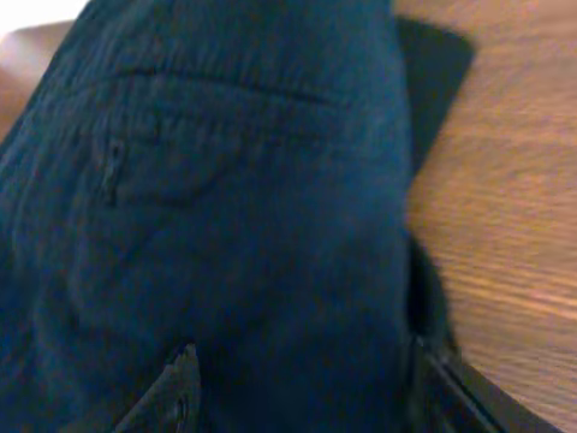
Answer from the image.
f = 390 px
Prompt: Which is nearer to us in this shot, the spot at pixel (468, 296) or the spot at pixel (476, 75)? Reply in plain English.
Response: Of the spot at pixel (468, 296) and the spot at pixel (476, 75), the one in front from the camera's view is the spot at pixel (468, 296).

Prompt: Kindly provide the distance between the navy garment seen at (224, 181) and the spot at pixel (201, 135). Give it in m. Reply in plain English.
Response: The spot at pixel (201, 135) lies at a distance from the navy garment seen at (224, 181) of about 0.018 m.

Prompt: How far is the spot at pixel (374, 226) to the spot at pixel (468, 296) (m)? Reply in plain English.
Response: The segment joining the spot at pixel (374, 226) and the spot at pixel (468, 296) has a length of 0.041 m.

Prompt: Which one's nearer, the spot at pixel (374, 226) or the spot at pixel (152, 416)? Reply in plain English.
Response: Of the spot at pixel (152, 416) and the spot at pixel (374, 226), the one nearer the lens is the spot at pixel (152, 416).

